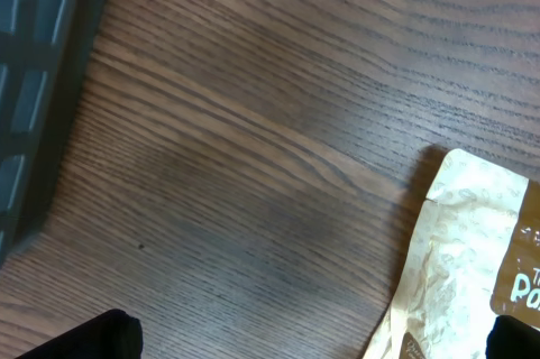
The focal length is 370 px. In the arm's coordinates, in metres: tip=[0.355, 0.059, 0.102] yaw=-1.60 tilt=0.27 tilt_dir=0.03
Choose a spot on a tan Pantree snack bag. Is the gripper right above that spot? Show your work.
Tan Pantree snack bag: at (516, 254)
Going straight down, the gripper lands at: (312, 226)
Error right in the picture ≈ 0.098 m
Error up in the picture ≈ -0.004 m
Picture right, in the arm's axes = (cos(yaw), sin(yaw)) = (cos(-1.60), sin(-1.60)) = (-0.029, -1.000)
Picture up, in the arm's axes = (-sin(yaw), cos(yaw)) = (1.000, -0.029)
Move = error right × picture right + error up × picture up = 0.098 × (-0.029, -1.000) + (-0.004) × (1.000, -0.029) = (-0.007, -0.098) m
New position = tip + move = (0.355, 0.059) + (-0.007, -0.098) = (0.348, -0.039) m
Distance to move = √((-0.007)² + (-0.098)²) = 0.098 m
Lined up (within 0.02 m)? 0.098 ≥ 0.02, so no
